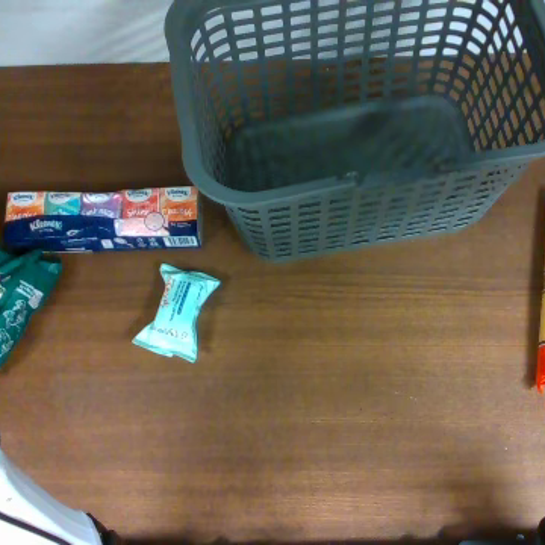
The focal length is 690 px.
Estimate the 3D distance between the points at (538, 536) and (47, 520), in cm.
48.1
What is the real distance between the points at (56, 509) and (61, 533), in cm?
3.0
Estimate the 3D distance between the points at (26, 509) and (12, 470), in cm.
3.7
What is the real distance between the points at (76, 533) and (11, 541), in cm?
7.7
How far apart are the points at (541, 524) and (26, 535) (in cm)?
51.2
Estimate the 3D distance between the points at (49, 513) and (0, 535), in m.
0.051
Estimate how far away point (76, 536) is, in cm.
65.4
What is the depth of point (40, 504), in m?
0.615
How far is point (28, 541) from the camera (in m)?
0.602
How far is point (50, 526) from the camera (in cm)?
61.5
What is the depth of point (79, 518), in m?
0.685
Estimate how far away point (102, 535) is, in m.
0.704
